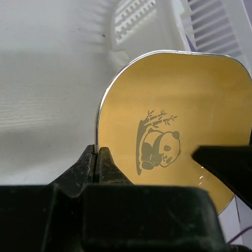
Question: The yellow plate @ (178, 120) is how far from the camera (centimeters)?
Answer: 18.9 cm

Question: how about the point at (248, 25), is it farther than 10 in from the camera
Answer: Yep

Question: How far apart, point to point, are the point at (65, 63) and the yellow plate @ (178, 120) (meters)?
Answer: 0.225 m

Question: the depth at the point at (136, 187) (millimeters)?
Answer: 35 mm

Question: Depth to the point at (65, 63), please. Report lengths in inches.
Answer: 13.0 in

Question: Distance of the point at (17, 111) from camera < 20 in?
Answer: Yep

